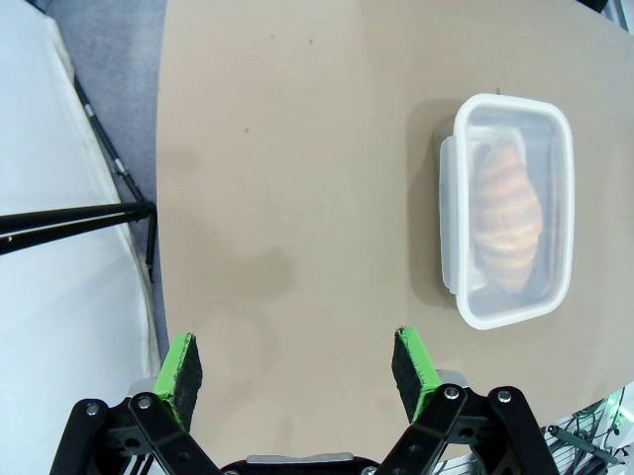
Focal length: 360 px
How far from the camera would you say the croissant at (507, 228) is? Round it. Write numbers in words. thirty-three centimetres
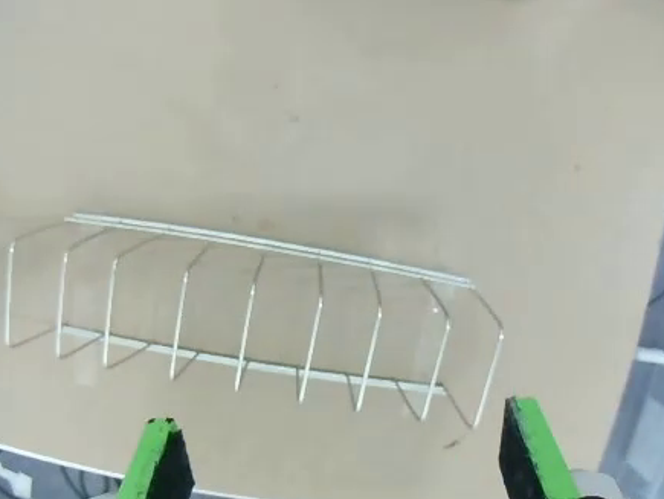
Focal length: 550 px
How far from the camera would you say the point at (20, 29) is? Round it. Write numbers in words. thirty-seven centimetres
